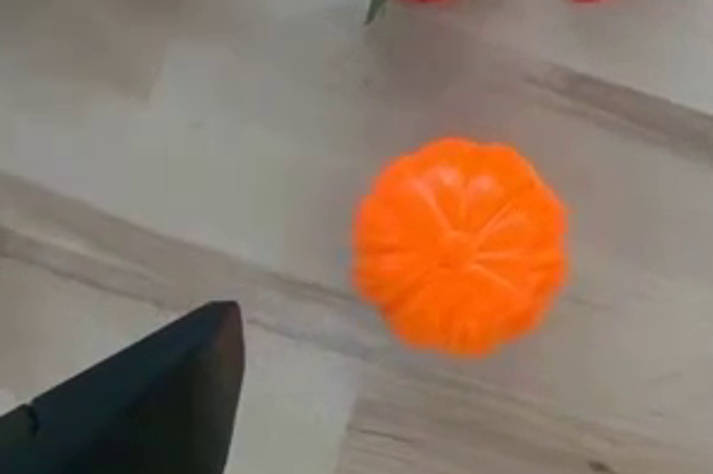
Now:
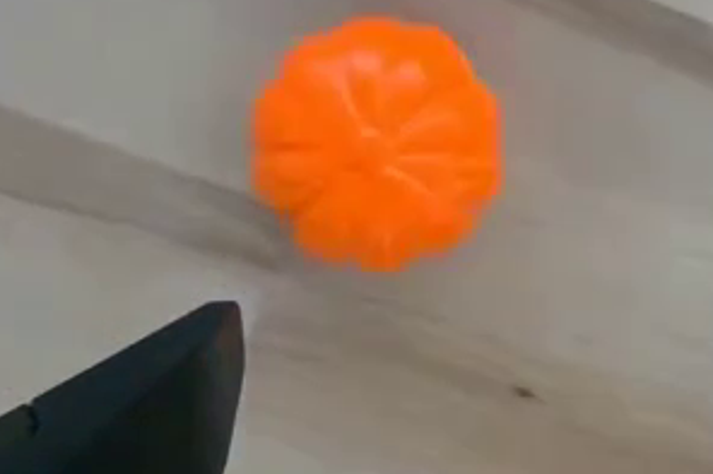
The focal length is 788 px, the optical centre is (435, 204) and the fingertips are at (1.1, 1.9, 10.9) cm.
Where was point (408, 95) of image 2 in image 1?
[485, 201]
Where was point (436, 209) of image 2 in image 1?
[514, 299]
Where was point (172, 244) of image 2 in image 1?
[286, 340]
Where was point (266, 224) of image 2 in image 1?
[366, 319]
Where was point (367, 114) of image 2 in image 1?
[451, 219]
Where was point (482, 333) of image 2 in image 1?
[558, 412]
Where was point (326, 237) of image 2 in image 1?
[418, 327]
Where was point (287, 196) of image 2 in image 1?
[385, 293]
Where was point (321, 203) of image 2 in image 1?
[414, 298]
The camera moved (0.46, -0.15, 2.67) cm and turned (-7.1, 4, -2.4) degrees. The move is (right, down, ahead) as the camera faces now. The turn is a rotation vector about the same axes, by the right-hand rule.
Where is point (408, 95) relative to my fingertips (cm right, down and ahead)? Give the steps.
Match in image 1: (485, 201)
Lens distortion: small
Without the rotation = (485, 201) rotated by (7.1, -4, 2.4) degrees = (432, 104)
Parallax in x = 432 - 408 = 24 px
Pixels from centre = 432 - 435 = -3 px
Depth = (focal length * move right - pixels from centre * move ahead) / parallax = (788 * 0.46 - (-3) * 2.67) / 24 = (362.48 - (-8.01)) / 24 = 370.49 / 24 = 15.4 cm
Right of the camera = (x - centre x) * depth / focal length = (408 - 435) * 15.4 / 788 = -0.5 cm
Down from the camera = (y - centre y) * depth / focal length = (95 - 204) * 15.4 / 788 = -2.1 cm
Offset = (right, down, depth) - fingertips = (-0.5, -2.1, 15.4) - (1.1, 1.9, 10.9) = (-1.6, -4.0, 4.5) cm
Is that point where the fingertips would close? no
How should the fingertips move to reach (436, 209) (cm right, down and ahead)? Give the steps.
Match in image 1: (514, 299)
Lens distortion: small
Without the rotation = (514, 299) rotated by (7.1, -4, 2.4) degrees = (456, 203)
Parallax in x = 456 - 436 = 20 px
Pixels from centre = 456 - 435 = 21 px
Depth = (focal length * move right - pixels from centre * move ahead) / parallax = (788 * 0.46 - 21 * 2.67) / 20 = (362.48 - 56.07) / 20 = 306.41 / 20 = 15.3 cm
Right of the camera = (x - centre x) * depth / focal length = (436 - 435) * 15.3 / 788 = 0.0 cm
Down from the camera = (y - centre y) * depth / focal length = (209 - 204) * 15.3 / 788 = 0.1 cm
Offset = (right, down, depth) - fingertips = (0.0, 0.1, 15.3) - (1.1, 1.9, 10.9) = (-1.1, -1.8, 4.4) cm
Is that point where the fingertips would close? no
